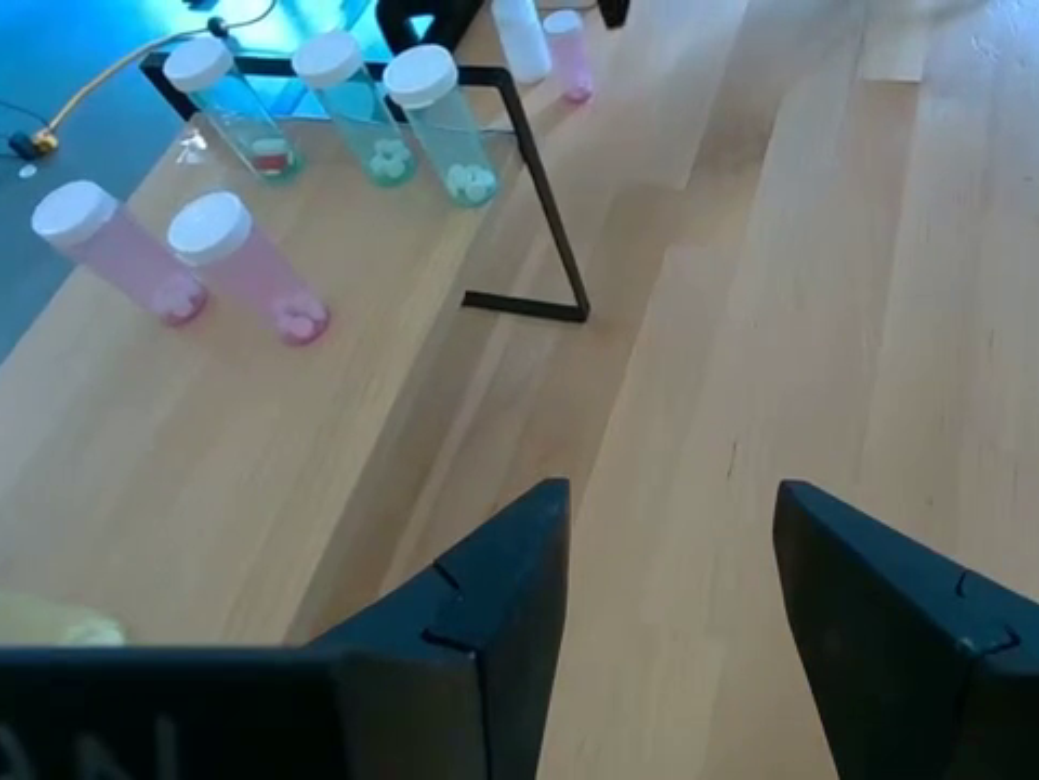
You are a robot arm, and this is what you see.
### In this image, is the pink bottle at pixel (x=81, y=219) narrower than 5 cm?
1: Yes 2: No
1

